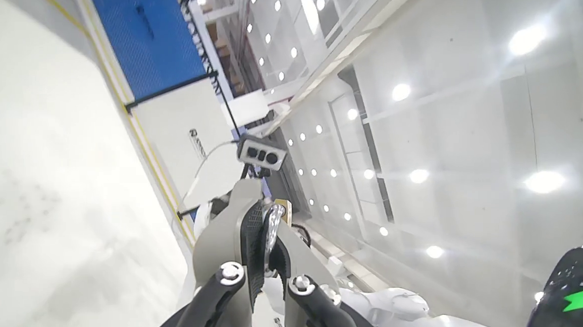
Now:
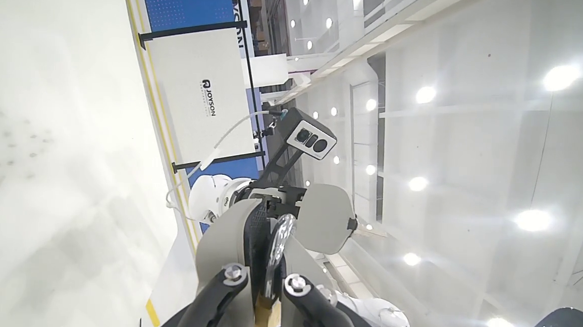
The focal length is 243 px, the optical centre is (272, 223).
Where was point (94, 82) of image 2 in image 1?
[88, 148]
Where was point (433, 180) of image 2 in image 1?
[432, 169]
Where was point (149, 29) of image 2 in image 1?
[132, 98]
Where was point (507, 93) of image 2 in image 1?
[478, 69]
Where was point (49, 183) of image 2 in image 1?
[62, 233]
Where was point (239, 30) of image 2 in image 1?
[213, 80]
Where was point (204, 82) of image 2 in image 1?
[191, 132]
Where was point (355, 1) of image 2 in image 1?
[312, 27]
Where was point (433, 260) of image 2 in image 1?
[457, 247]
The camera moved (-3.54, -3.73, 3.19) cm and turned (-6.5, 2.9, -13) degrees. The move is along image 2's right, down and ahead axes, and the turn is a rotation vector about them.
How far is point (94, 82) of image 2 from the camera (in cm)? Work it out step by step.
In image 1: (88, 148)
Lens distortion: too large to triangulate
Depth by eye ≈ 33.2 cm
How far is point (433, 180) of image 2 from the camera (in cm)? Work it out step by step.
In image 1: (432, 169)
Lens distortion: small
Without the rotation = (432, 169) rotated by (6.5, -2.9, 13) degrees = (429, 178)
Disparity in x = 429 - 433 = -4 px, too small to triangulate
Depth by eye ≈ 417.1 cm
